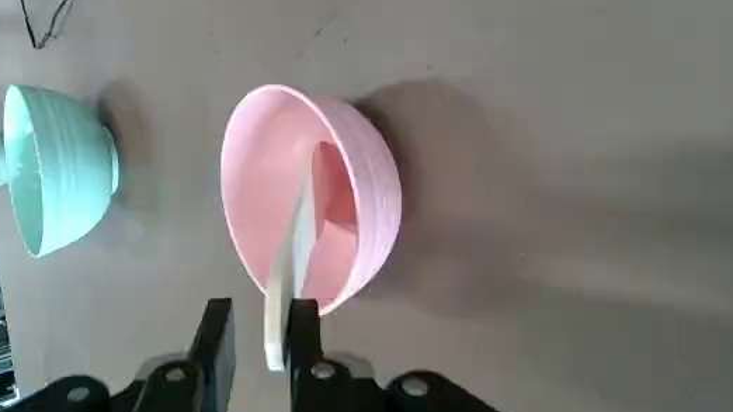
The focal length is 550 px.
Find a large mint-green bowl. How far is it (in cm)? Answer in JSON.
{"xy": [59, 149], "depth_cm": 55.9}
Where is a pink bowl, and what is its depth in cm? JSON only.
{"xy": [278, 125], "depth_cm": 31.5}
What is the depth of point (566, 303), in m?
0.222
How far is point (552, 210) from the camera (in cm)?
22.3
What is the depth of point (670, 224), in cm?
18.9
